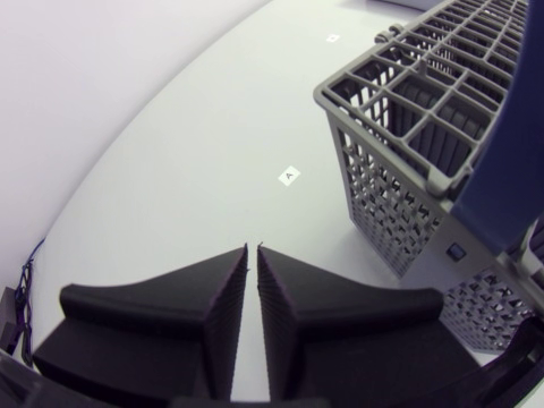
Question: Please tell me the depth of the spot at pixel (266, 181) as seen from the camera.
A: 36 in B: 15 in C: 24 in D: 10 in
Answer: D

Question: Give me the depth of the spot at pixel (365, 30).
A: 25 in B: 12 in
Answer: B

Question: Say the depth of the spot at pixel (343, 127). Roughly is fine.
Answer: 4 in.

